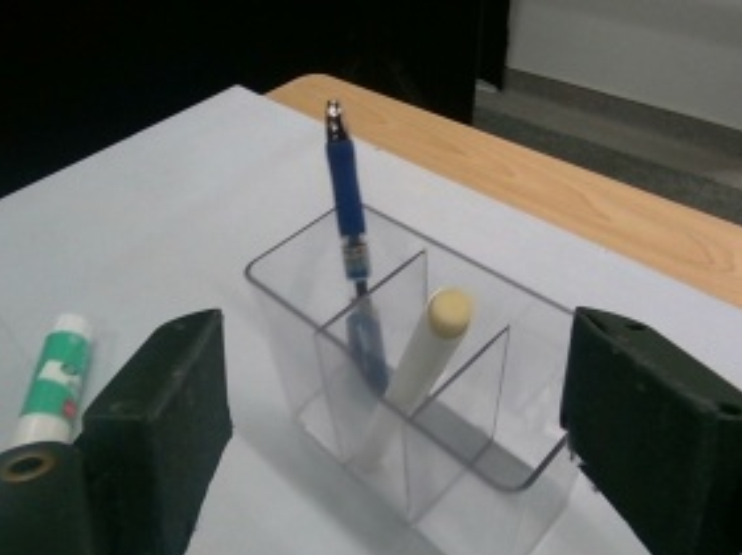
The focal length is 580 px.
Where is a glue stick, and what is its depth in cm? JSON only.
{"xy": [48, 416], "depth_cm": 28.3}
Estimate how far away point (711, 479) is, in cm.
6.9
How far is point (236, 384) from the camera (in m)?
0.313
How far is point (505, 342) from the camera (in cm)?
21.6
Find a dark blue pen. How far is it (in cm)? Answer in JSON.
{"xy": [339, 146], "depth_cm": 22.4}
